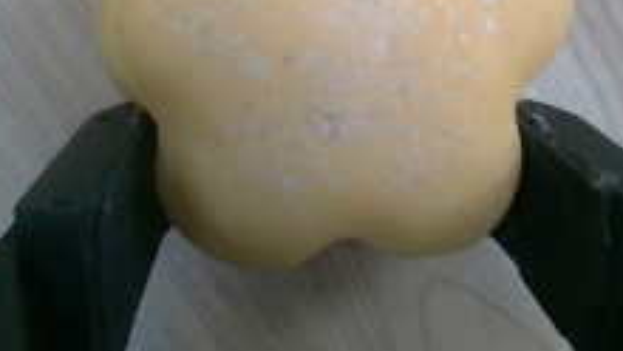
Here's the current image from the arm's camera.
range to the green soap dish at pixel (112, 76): Not in frame
